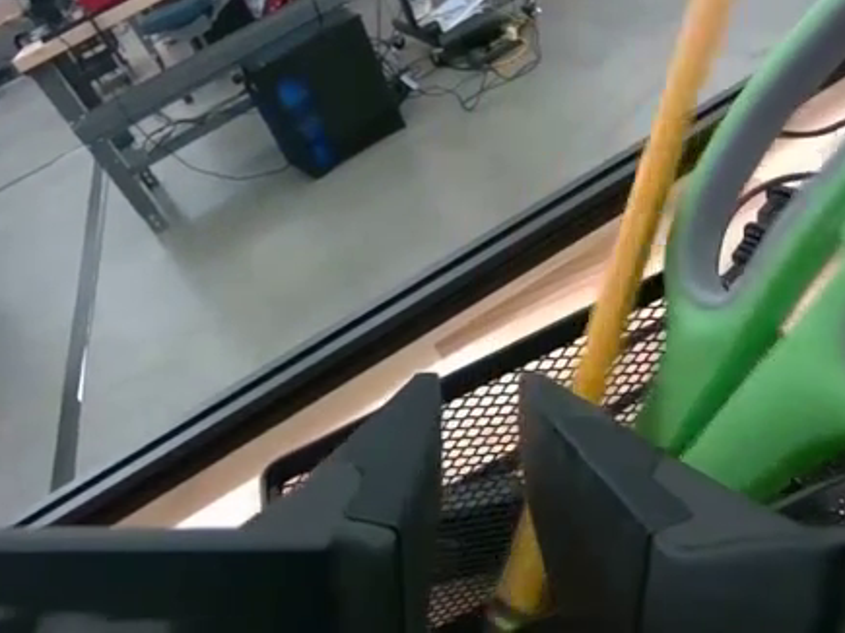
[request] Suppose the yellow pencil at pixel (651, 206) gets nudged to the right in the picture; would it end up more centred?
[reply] no
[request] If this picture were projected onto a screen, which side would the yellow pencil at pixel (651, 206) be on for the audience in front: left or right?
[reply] right
